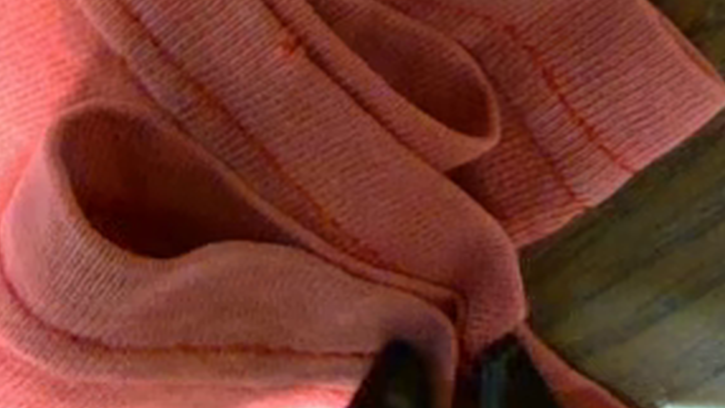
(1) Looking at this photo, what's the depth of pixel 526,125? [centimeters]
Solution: Roughly 7.7 centimeters from the viewpoint.
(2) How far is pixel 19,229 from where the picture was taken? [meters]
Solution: 0.092 meters.
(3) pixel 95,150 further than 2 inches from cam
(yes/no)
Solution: yes
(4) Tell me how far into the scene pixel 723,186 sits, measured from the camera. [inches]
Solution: Estimated at 3.2 inches.
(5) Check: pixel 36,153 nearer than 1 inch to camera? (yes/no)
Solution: no
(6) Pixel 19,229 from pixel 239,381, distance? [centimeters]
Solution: Around 2.9 centimeters, point to point.
